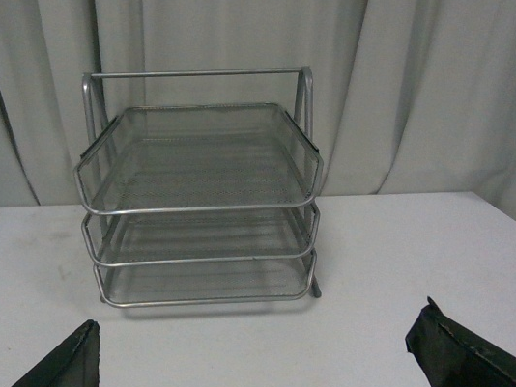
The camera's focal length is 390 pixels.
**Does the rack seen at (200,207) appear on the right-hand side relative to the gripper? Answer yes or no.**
No

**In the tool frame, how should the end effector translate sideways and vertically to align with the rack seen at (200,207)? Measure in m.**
0.019 to the left, 0.101 down

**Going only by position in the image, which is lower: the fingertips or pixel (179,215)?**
The fingertips

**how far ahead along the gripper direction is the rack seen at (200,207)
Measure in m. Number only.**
0.276

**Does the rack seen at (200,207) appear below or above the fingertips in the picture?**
Above

